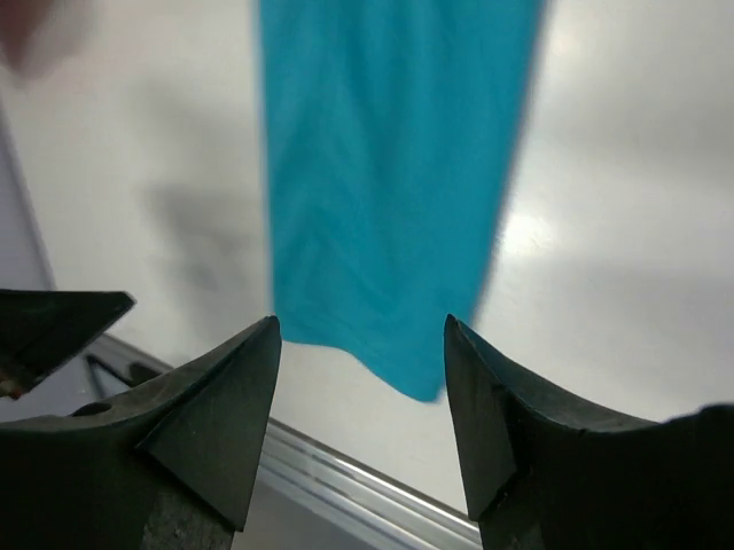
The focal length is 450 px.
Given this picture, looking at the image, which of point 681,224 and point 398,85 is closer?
point 681,224

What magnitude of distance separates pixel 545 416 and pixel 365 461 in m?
0.368

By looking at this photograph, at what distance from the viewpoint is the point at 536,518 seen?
0.066 metres

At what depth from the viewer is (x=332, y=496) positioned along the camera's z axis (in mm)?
451

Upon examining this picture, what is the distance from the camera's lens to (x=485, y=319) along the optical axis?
29.1 centimetres

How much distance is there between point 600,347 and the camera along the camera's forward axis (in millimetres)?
257

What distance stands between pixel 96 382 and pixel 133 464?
2.485 ft

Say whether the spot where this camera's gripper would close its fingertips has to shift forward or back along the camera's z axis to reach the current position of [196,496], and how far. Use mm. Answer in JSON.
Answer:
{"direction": "back", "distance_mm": 68}

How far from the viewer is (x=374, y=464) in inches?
15.72

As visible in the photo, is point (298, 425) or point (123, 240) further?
point (123, 240)

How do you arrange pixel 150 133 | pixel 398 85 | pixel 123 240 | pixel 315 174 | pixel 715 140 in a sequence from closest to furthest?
1. pixel 715 140
2. pixel 398 85
3. pixel 315 174
4. pixel 150 133
5. pixel 123 240

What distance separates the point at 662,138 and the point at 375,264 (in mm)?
182

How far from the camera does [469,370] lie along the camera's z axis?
10.6cm

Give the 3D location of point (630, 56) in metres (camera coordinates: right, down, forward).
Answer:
(0.117, -0.099, 0.205)

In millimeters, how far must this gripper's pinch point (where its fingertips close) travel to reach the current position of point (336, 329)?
216

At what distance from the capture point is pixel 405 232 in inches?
11.67

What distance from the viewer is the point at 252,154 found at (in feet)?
1.155

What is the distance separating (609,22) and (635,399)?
0.653 ft

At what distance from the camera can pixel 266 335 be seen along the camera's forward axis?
0.130 meters

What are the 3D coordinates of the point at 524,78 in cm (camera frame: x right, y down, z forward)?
(7.6, -10.0, 23.0)

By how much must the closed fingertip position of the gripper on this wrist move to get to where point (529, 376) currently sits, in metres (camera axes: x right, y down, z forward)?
(0.037, 0.003, -0.055)

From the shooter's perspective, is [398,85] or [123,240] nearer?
[398,85]

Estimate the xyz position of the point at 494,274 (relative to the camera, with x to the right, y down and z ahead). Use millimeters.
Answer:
(73, 1, 277)

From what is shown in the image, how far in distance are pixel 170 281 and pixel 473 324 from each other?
0.339 meters

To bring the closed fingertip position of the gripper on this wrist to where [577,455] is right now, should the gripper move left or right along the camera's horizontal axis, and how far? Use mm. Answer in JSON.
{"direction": "right", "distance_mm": 27}

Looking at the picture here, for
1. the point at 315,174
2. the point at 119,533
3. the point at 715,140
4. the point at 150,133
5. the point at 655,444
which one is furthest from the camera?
the point at 150,133

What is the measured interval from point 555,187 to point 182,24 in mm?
307
